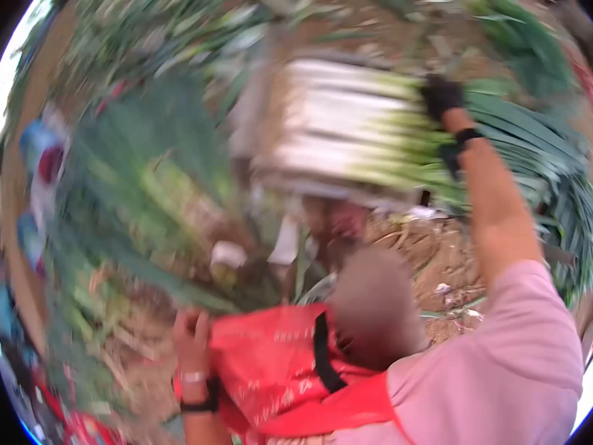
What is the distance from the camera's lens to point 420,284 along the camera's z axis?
0.692 meters

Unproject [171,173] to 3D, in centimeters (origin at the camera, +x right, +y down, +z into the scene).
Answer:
(-39.7, -15.2, 63.1)

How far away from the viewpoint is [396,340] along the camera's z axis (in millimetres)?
286

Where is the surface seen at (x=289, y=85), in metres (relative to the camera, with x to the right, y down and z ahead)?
(-0.017, -0.283, 0.411)

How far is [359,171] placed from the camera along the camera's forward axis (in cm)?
46.5

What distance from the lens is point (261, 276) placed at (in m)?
0.657

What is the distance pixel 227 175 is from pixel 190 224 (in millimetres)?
183

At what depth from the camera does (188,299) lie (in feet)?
2.285

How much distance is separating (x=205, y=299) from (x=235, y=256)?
0.216 meters

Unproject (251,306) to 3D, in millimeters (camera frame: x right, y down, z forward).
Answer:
(-137, 257, 655)

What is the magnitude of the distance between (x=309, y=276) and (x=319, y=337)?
0.867ft

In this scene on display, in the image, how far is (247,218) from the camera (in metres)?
0.651

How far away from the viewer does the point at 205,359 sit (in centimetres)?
30.8

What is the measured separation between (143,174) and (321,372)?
710 millimetres

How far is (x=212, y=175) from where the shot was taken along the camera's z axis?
0.658 metres

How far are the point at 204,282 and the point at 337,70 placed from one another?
0.683 m

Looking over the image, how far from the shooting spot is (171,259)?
2.151 ft
